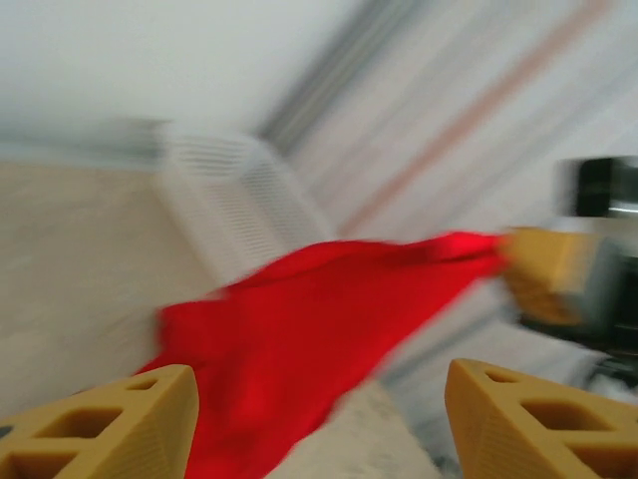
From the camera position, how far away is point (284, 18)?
2.241ft

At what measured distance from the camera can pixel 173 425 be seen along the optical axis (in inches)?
3.20

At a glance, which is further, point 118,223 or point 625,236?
point 118,223

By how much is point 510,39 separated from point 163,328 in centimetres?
70.3

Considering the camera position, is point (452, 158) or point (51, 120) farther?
point (452, 158)

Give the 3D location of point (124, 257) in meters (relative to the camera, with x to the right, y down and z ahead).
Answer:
(-0.258, 0.028, 0.523)

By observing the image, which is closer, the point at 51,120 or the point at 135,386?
the point at 135,386

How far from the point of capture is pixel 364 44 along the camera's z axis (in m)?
0.77

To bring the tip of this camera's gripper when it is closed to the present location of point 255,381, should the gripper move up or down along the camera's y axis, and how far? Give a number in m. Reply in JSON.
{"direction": "down", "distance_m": 0.053}

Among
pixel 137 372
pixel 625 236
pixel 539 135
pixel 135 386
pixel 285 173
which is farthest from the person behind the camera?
pixel 285 173

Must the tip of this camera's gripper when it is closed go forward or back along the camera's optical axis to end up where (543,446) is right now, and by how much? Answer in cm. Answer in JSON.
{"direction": "back", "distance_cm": 3.6}

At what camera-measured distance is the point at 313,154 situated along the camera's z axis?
2.817 ft

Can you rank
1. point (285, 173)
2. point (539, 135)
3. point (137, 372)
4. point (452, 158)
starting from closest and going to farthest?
1. point (137, 372)
2. point (539, 135)
3. point (452, 158)
4. point (285, 173)

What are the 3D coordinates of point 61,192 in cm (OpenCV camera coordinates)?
(-34.4, -6.1, 52.1)

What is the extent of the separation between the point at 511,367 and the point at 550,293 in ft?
1.81

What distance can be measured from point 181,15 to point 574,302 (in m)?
0.61

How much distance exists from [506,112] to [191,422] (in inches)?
28.17

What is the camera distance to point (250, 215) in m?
0.79

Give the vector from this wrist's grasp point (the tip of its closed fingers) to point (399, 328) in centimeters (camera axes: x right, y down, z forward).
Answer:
(4.5, 1.5, 11.6)

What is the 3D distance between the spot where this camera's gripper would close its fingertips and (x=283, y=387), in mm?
150

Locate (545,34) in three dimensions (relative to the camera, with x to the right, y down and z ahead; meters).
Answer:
(0.372, -0.326, 0.619)

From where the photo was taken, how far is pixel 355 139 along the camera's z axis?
805 mm

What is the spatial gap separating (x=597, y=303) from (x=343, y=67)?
701 mm

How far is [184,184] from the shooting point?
58.8 centimetres

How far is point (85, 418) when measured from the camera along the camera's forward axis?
72 millimetres

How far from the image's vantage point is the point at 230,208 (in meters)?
0.76

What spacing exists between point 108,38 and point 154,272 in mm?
332
